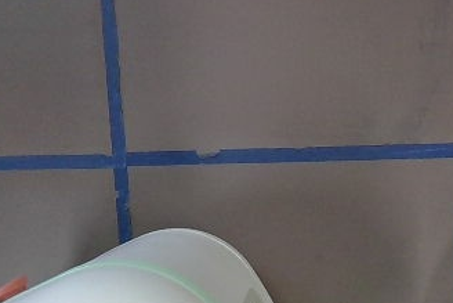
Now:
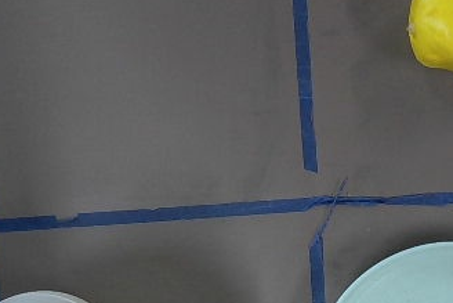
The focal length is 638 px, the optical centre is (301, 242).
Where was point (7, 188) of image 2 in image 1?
[148, 119]
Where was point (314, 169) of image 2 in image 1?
out of view
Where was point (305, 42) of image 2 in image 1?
out of view
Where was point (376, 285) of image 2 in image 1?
out of view
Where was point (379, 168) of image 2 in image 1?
out of view
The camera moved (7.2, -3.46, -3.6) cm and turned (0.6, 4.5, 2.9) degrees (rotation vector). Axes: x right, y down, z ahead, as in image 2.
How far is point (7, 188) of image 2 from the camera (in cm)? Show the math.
In image 1: (148, 119)
Lens distortion: small
Corrected for the turn = (148, 119) rotated by (-0.6, -4.5, -2.9) degrees = (88, 133)
Parallax in x = 88 - 7 = 81 px
Pixels from centre = 88 - 301 = -213 px
Depth = (focal length · move right - pixels from centre · move ahead) / parallax = (638 · 7.2 - (-213) · (-3.6)) / 81 = (4593.6 - 766.8) / 81 = 3826.8 / 81 = 47.2 cm
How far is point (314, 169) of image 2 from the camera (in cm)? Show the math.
In image 1: out of view, so can't triangulate
Depth by eye ≈ 46.6 cm
